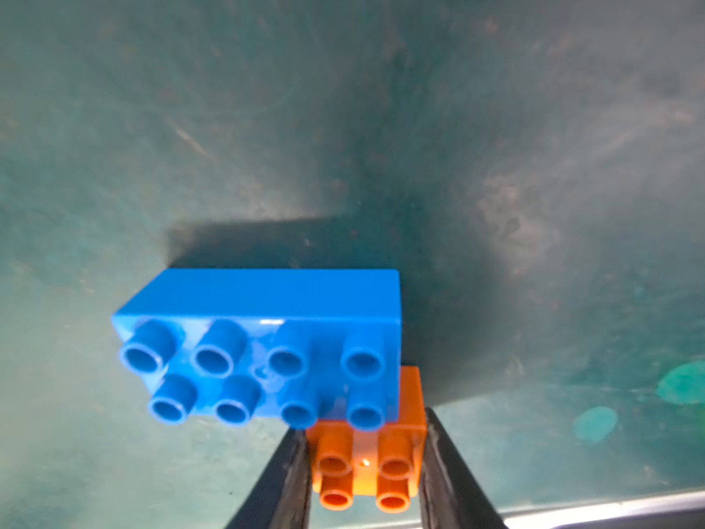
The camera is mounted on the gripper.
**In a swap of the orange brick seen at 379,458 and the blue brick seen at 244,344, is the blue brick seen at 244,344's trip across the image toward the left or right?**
right

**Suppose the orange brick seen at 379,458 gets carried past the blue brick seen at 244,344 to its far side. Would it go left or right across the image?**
left

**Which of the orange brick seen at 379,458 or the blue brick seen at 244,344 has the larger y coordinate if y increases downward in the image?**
the orange brick

